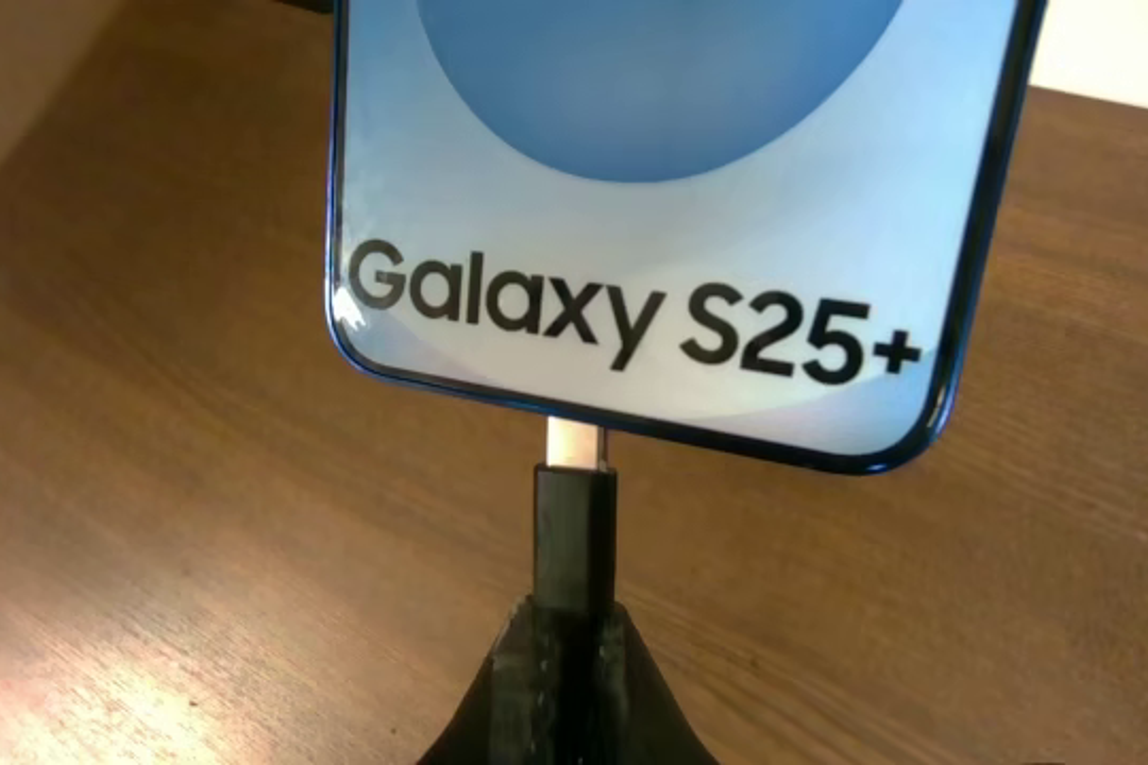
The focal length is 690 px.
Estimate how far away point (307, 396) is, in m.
0.478
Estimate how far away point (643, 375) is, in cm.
7.6
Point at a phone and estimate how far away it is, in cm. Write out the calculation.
Location: (666, 188)
Edge pixels: (331, 214), (987, 238)
Span in the image = √((987 − 331)² + (238 − 214)²) = 656 px
True span ≈ 7.2 cm
Distance from the camera = focal length × true span / span in the image = 690 × 7.2 / 656 = 7.6 cm
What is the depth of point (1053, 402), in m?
0.365
